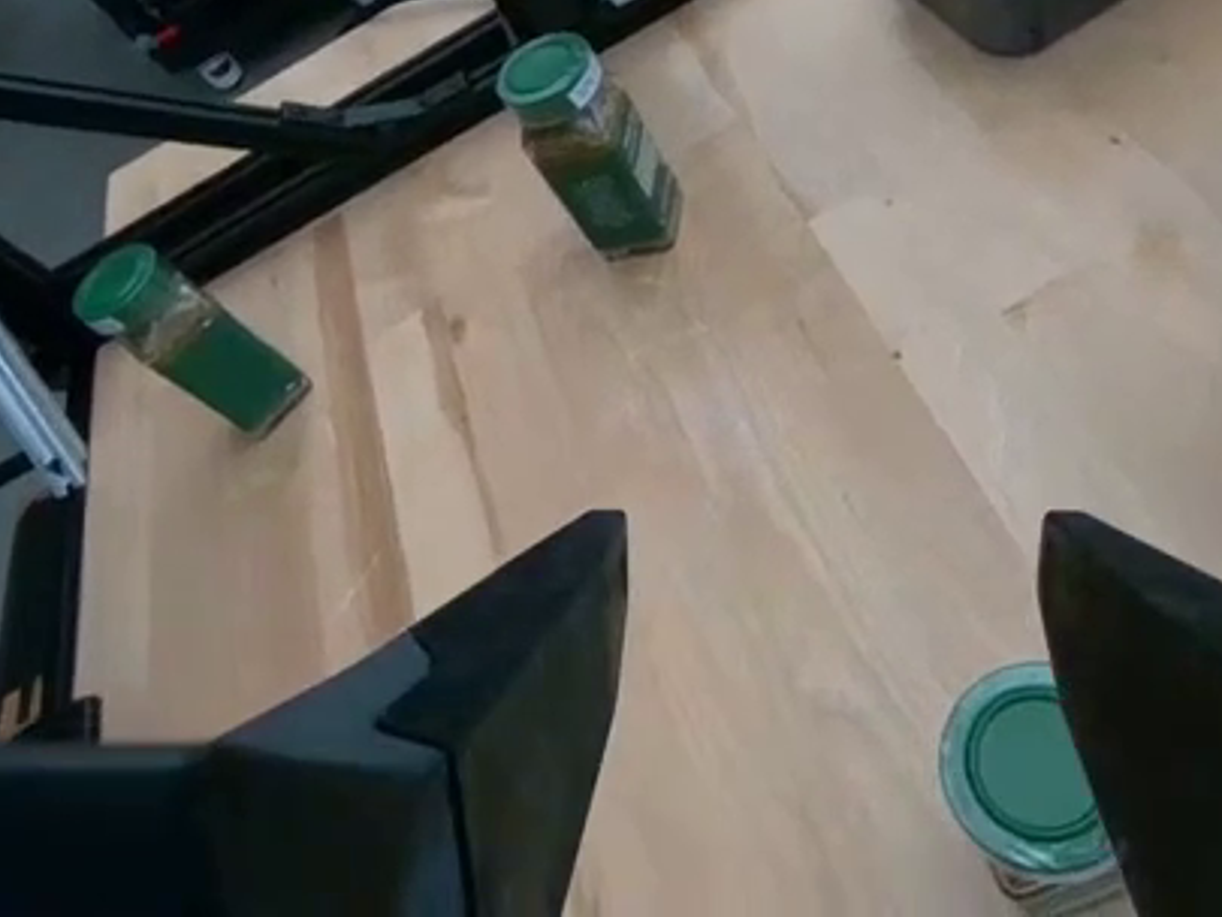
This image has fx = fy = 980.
[INFO] the green-lidded jar at (x=143, y=303) longest dimension (mm): 112
[INFO] the green-lidded jar at (x=143, y=303) est. width (mm): 42
